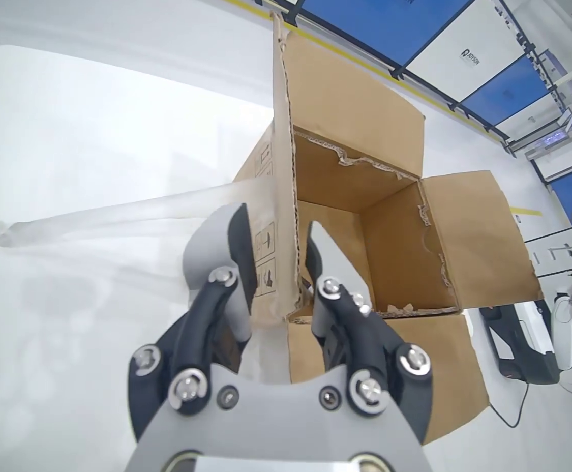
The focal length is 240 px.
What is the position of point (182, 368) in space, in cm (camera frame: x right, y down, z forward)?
(-2.8, 3.6, 6.5)

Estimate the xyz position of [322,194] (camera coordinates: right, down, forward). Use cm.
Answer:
(6.6, -7.6, 44.4)

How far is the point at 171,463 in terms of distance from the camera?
52 millimetres

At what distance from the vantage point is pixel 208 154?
417mm

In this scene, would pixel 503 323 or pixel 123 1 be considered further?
pixel 503 323

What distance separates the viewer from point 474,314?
5.963 ft

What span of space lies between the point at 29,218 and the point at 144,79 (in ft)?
0.974

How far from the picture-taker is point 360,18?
2.032 metres

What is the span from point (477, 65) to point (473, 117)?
1.155m

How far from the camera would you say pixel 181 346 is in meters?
0.069

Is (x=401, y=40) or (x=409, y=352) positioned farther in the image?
(x=401, y=40)

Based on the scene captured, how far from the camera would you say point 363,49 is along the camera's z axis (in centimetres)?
232.9

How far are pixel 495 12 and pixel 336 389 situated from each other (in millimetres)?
3576

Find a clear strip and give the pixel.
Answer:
(116, 212)

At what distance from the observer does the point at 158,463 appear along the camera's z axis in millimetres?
51

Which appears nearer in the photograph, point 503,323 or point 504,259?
point 504,259

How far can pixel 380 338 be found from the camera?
7.9 centimetres

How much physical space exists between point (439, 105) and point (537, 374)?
3129 millimetres
